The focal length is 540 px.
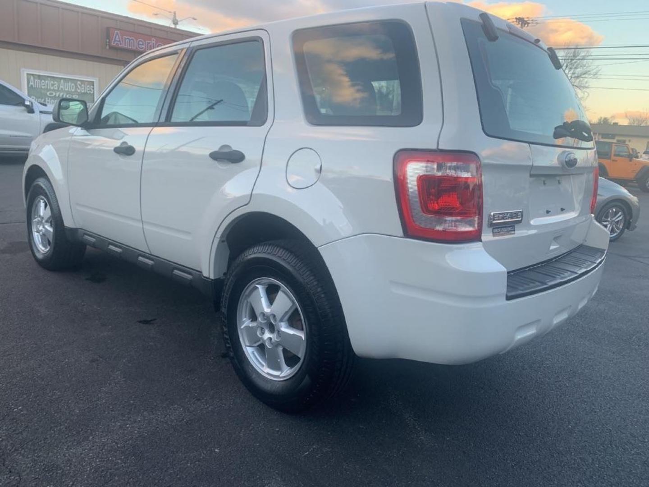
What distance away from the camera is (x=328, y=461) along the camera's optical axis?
241 cm

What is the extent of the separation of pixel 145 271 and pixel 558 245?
3.67 m

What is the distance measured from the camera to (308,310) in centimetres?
251

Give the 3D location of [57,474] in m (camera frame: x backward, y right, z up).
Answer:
(-2.20, -1.08, -0.94)

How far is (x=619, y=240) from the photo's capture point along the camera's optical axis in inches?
362

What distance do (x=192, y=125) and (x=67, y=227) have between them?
6.15 ft

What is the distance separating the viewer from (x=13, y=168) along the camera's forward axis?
12055mm

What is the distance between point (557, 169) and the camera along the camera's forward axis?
8.92 ft

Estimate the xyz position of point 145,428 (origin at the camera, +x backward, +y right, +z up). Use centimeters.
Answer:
(-256, -85, -87)

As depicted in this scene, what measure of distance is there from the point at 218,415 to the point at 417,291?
1.25m

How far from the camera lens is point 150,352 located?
3355mm

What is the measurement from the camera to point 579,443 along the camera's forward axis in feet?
8.80

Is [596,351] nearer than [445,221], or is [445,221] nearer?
[445,221]

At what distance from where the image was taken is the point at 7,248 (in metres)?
5.52

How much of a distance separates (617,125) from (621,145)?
4696cm

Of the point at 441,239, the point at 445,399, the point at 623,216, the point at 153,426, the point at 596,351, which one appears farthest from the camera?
the point at 623,216

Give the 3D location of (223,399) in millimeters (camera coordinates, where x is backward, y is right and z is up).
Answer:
(-2889, -539, -829)

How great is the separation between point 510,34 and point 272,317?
1.88 meters

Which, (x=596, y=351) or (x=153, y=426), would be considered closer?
(x=153, y=426)

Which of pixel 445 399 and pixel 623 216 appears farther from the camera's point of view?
pixel 623 216

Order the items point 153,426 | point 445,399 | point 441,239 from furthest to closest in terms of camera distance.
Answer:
point 445,399 → point 153,426 → point 441,239

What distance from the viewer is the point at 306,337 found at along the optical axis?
8.45ft

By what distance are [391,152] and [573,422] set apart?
181 centimetres
